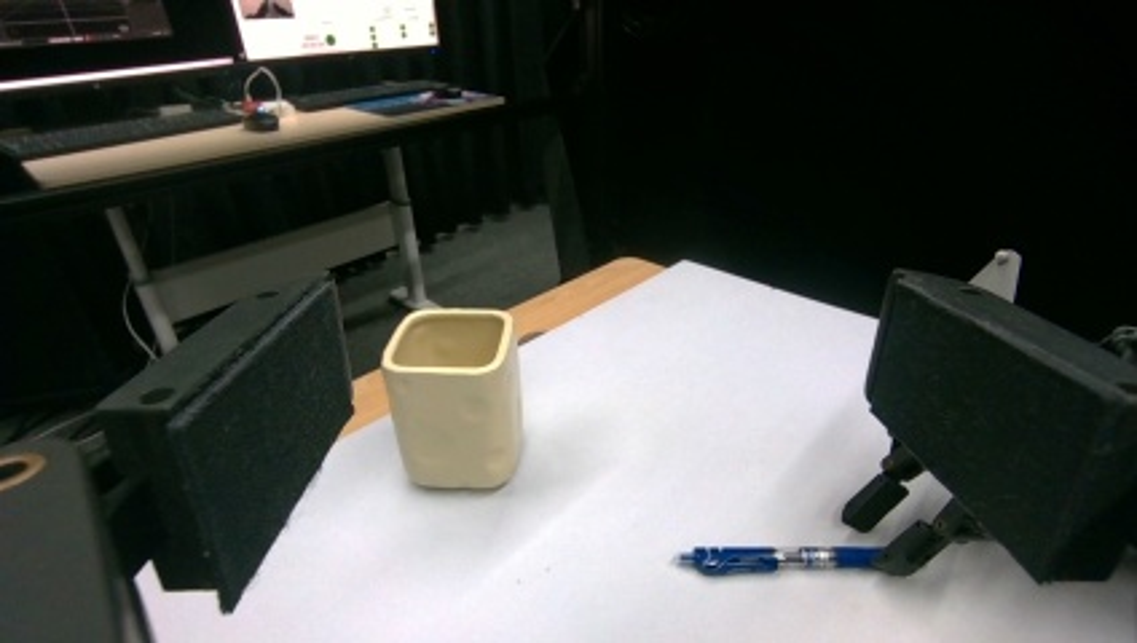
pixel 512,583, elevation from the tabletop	0.0 cm
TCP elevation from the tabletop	25.6 cm
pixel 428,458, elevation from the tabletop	3.6 cm
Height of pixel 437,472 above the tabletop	2.3 cm
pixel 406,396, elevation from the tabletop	8.8 cm
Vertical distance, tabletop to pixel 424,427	6.3 cm
